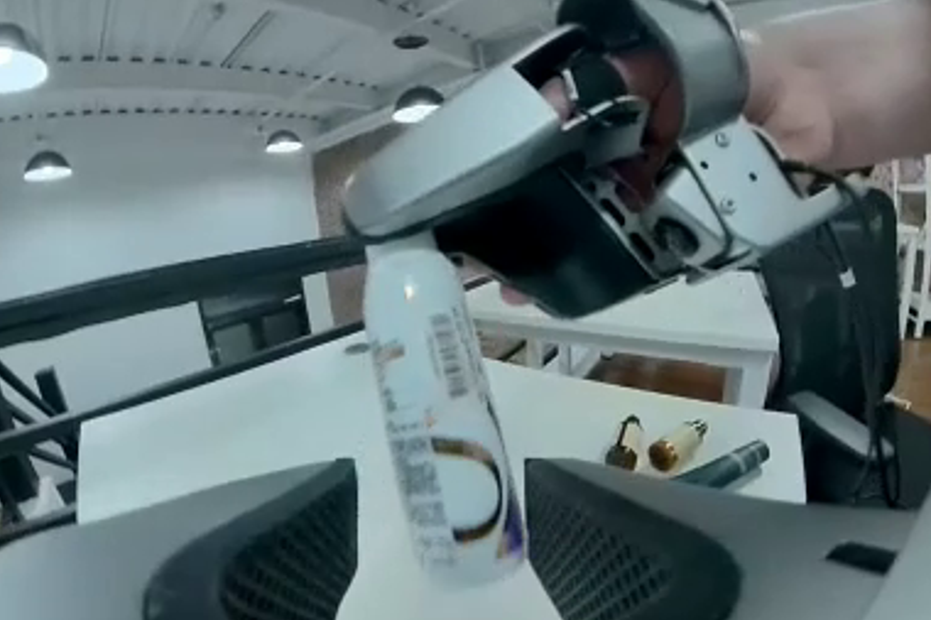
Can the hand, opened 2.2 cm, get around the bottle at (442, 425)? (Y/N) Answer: N
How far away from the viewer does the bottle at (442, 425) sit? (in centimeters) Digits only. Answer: 11.9
